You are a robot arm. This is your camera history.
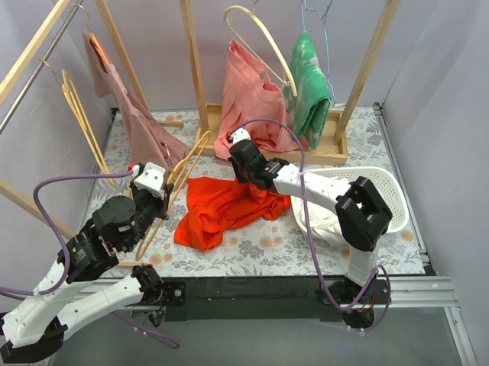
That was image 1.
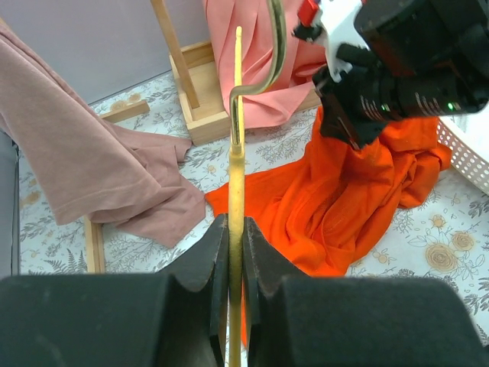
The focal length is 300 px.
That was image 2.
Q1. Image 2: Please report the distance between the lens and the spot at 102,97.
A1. 70.6 centimetres

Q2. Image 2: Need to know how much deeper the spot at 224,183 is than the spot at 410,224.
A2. 8.6 centimetres

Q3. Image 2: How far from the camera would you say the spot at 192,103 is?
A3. 60.9 centimetres

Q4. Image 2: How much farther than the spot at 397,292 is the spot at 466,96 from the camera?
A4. 18.8 centimetres

